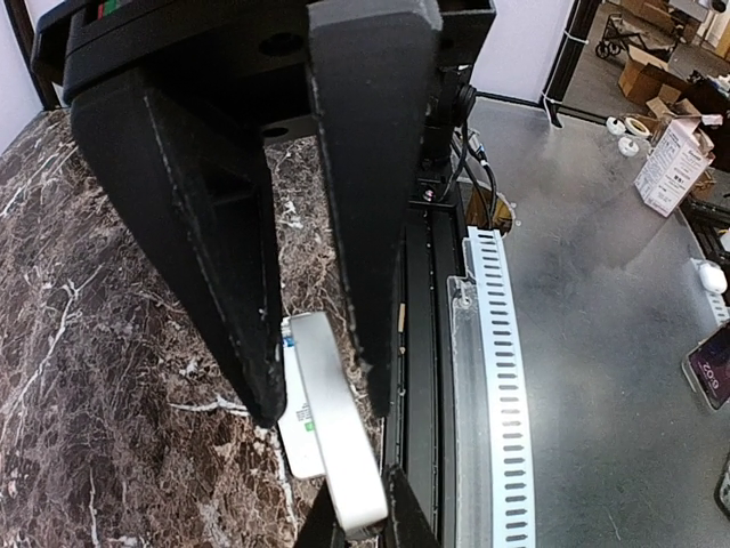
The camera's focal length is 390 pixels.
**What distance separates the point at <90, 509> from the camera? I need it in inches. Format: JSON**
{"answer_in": 9.1}

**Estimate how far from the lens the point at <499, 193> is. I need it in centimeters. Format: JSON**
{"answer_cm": 45.8}

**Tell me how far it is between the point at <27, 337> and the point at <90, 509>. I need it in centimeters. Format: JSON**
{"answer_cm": 19.8}

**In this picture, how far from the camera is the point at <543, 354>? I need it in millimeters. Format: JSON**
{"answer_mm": 338}

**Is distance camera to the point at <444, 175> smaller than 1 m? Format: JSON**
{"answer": true}

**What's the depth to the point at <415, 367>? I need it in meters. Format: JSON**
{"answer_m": 0.328}

